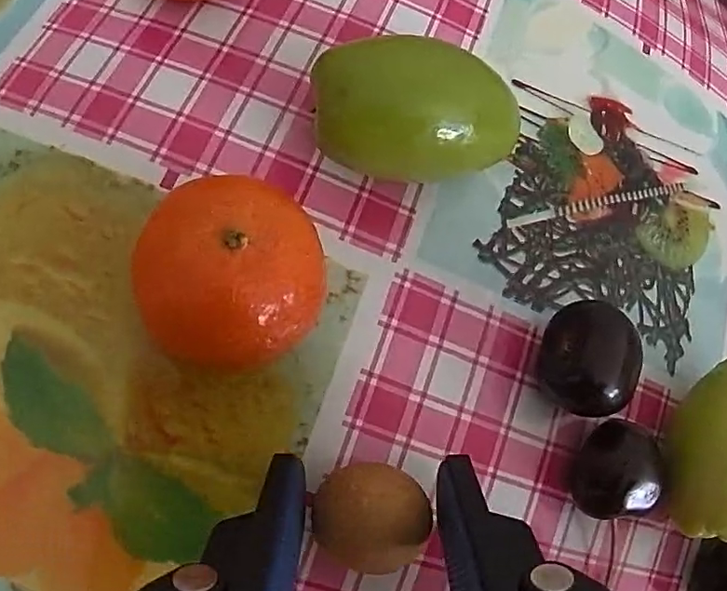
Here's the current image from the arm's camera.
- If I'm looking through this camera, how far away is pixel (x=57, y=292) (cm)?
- 12.3 centimeters
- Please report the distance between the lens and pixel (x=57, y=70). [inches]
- 5.3 inches
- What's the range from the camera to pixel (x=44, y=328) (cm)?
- 12.1 centimeters
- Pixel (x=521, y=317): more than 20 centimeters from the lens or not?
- No
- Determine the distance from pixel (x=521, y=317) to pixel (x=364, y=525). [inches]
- 2.8 inches
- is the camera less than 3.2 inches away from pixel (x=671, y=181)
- No
